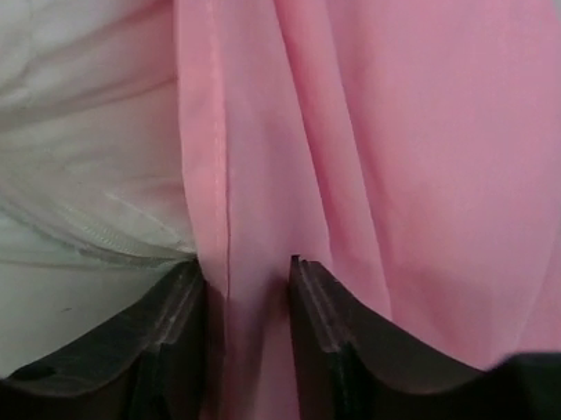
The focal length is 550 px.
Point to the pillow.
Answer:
(21,47)

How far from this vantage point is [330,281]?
0.117m

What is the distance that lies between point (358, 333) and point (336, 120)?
3.83 inches

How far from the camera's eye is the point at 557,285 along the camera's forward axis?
215mm

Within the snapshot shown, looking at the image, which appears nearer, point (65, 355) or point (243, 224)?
point (65, 355)

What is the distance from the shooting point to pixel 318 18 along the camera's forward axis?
16.8 cm

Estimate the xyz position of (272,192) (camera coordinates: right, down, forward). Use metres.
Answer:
(-0.002, -0.005, 0.139)

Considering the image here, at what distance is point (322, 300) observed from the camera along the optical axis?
0.105 meters

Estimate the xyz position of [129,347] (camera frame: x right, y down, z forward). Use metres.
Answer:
(-0.023, 0.021, 0.081)

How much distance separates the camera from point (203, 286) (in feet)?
0.404

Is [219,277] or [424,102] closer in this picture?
[219,277]

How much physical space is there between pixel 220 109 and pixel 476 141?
0.113 metres

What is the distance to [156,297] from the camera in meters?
0.105

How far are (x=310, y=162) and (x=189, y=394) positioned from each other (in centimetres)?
7.9

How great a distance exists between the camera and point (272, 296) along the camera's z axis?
0.137 metres

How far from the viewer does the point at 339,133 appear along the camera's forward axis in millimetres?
173

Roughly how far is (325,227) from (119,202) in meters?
0.061

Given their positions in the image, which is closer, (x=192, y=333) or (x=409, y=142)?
(x=192, y=333)
